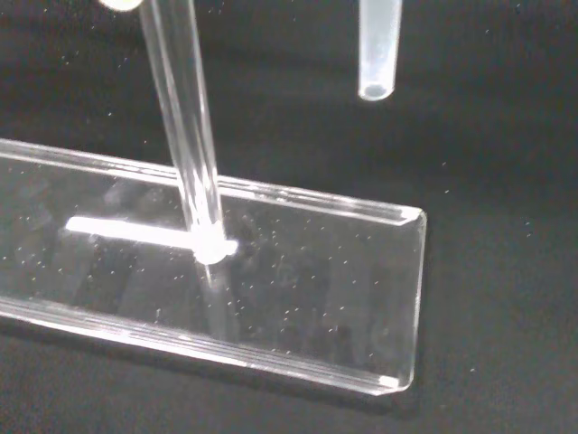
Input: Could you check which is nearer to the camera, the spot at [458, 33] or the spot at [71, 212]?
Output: spot at [71, 212]
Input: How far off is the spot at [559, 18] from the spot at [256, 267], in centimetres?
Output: 30.6
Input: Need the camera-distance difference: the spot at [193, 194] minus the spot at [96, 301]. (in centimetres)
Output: -3.6
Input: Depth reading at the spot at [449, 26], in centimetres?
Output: 39.4
